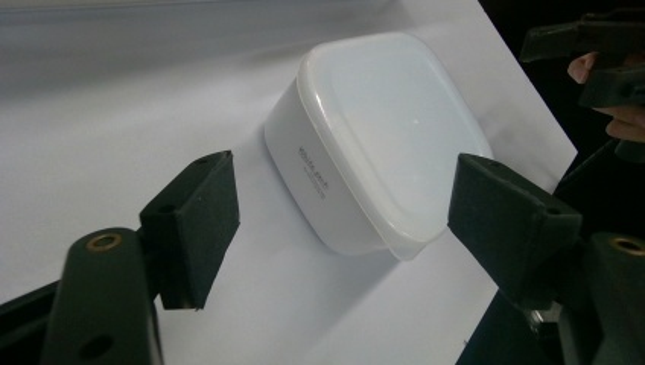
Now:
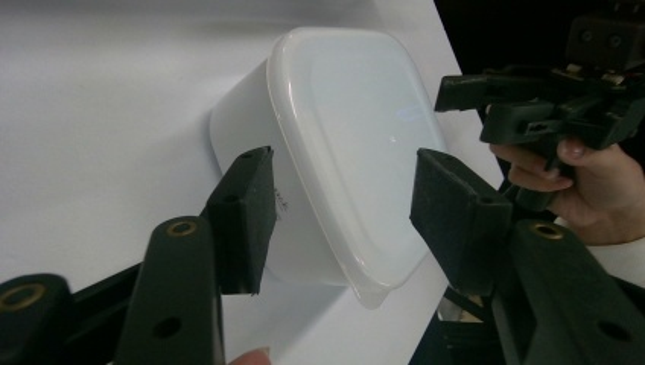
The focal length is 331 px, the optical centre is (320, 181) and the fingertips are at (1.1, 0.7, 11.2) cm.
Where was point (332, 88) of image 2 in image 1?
[353, 89]
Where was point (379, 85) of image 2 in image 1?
[399, 80]
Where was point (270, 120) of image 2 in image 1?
[307, 126]
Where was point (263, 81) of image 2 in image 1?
[296, 93]
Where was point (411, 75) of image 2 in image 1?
[433, 65]
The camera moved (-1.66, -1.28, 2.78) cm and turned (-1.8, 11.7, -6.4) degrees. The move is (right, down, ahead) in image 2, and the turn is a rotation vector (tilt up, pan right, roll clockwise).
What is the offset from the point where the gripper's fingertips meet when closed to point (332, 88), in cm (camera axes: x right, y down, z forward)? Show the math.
Same point in image 1: (353, 89)
Lens distortion: small
Without the rotation = (353, 89) rotated by (1.8, -11.7, 6.4) degrees = (296, 78)
Disparity in x = 296 - 332 = -36 px
Pixels from centre = 296 - 320 = -24 px
Depth = (focal length · move right - pixels from centre · move ahead) / disparity = (331 · (-1.66) - (-24) · 2.78) / (-36) = (-549.46 - (-66.72)) / (-36) = -482.74 / (-36) = 13.4 cm
Right of the camera = (x - centre x) · depth / focal length = (332 - 320) · 13.4 / 331 = 0.5 cm
Down from the camera = (y - centre y) · depth / focal length = (88 - 181) · 13.4 / 331 = -3.8 cm
Offset = (right, down, depth) - fingertips = (0.5, -3.8, 13.4) - (1.1, 0.7, 11.2) = (-0.6, -4.5, 2.2) cm
Between the fingers? no
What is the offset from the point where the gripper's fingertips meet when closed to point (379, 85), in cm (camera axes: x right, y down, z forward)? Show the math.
Same point in image 1: (399, 80)
Lens distortion: small
Without the rotation = (399, 80) rotated by (1.8, -11.7, 6.4) degrees = (342, 77)
Disparity in x = 342 - 379 = -37 px
Pixels from centre = 342 - 320 = 22 px
Depth = (focal length · move right - pixels from centre · move ahead) / disparity = (331 · (-1.66) - 22 · 2.78) / (-37) = (-549.46 - 61.16) / (-37) = -610.62 / (-37) = 16.5 cm
Right of the camera = (x - centre x) · depth / focal length = (379 - 320) · 16.5 / 331 = 2.9 cm
Down from the camera = (y - centre y) · depth / focal length = (85 - 181) · 16.5 / 331 = -4.8 cm
Offset = (right, down, depth) - fingertips = (2.9, -4.8, 16.5) - (1.1, 0.7, 11.2) = (1.8, -5.5, 5.3) cm
Between the fingers? no
